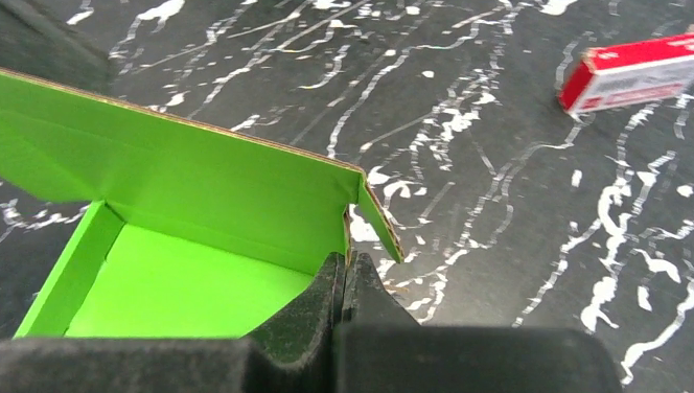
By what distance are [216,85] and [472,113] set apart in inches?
5.85

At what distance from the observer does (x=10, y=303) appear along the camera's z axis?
22.5 cm

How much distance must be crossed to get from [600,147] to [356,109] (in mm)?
138

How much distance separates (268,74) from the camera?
270mm

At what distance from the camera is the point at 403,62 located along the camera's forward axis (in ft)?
0.889

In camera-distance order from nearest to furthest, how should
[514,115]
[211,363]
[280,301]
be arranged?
[211,363], [280,301], [514,115]

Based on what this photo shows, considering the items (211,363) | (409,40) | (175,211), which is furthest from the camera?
(409,40)

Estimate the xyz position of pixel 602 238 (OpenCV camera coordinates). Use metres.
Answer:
(0.132, 0.022, 0.226)

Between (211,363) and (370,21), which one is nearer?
(211,363)

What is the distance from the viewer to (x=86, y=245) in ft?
0.694

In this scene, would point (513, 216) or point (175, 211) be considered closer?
point (175, 211)

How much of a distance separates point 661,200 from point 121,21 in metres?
0.331

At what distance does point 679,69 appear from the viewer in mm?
229

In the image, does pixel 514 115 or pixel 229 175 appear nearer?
pixel 229 175

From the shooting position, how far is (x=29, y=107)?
14.1 centimetres

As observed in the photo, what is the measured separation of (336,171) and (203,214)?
0.086 meters

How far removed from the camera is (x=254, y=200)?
15.9cm

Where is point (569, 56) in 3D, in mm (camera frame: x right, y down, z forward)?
(135, -85, 269)

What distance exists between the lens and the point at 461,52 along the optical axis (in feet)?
0.893

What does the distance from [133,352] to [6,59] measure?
159 mm

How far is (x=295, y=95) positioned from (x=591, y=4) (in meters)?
0.198

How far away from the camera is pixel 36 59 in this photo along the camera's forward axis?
0.153m

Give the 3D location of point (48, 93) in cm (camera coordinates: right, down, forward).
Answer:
(-8.3, -2.9, 13.1)
